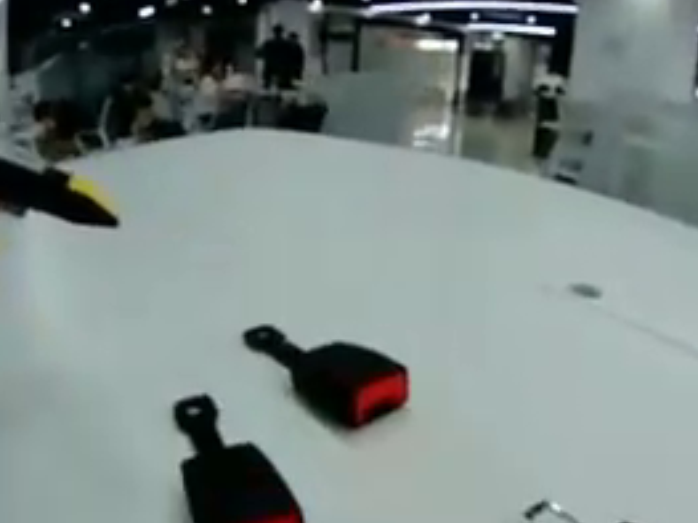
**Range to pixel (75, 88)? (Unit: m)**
5.347 metres

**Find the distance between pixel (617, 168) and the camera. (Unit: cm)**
132.6 centimetres

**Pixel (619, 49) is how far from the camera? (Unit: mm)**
4703 millimetres

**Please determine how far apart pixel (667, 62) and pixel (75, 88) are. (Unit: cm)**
578.5 centimetres

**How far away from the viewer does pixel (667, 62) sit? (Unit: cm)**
451.8 centimetres

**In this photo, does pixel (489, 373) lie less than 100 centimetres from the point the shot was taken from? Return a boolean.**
true

